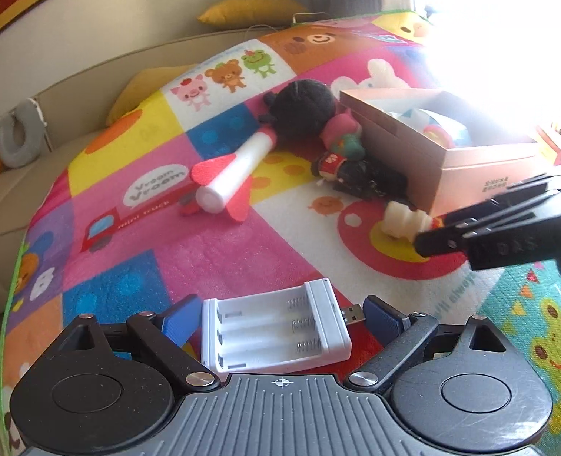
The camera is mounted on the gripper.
In this image, the depth of the white battery charger at <277, 331> is roughly 5.1 inches.
Between the spot at <221, 10> and the spot at <276, 364>, the more distant from the lens is the spot at <221, 10>.
Between the bright cartoon play mat at <213, 246> and the spot at <345, 200>, the lens is nearest to the bright cartoon play mat at <213, 246>.
Out of the spot at <286, 265> and the spot at <412, 306>, closest to the camera is the spot at <412, 306>.
Going straight from the bright cartoon play mat at <213, 246> to the spot at <345, 200> covers 4.9 inches.
Looking at the spot at <410, 296> and the spot at <175, 138>, the one further back is the spot at <175, 138>.
distance from the spot at <410, 296> to the spot at <175, 138> is roughly 13.7 inches
